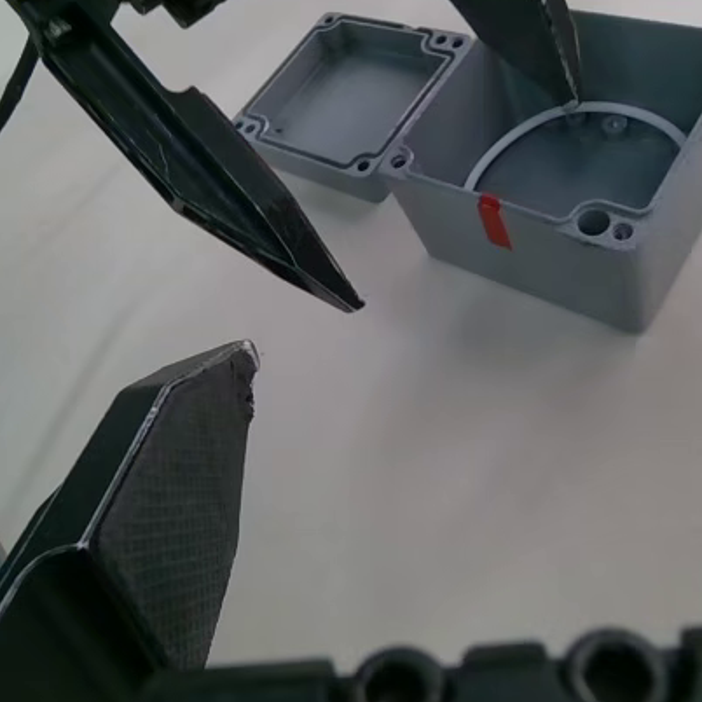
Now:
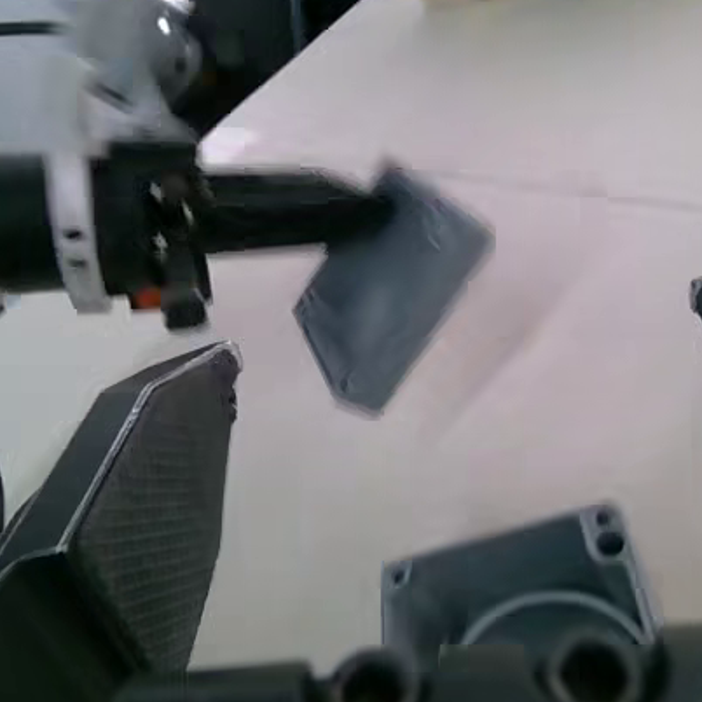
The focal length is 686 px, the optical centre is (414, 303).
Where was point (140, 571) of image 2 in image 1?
on the gripper
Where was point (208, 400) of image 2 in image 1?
on the gripper
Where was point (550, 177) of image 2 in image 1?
out of view
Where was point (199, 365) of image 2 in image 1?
on the gripper
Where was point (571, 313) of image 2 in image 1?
out of view
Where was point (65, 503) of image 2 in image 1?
on the gripper
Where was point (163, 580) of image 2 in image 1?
on the gripper
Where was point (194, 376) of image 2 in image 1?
on the gripper
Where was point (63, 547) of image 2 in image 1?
on the gripper
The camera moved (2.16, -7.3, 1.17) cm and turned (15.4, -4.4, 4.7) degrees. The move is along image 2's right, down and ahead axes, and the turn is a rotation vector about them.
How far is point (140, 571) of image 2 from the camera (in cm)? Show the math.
Same point in image 1: it moves with the camera, so can't triangulate
Depth by eye ≈ 6.9 cm
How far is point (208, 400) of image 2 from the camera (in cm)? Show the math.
Same point in image 1: it moves with the camera, so can't triangulate
Depth by eye ≈ 9.3 cm
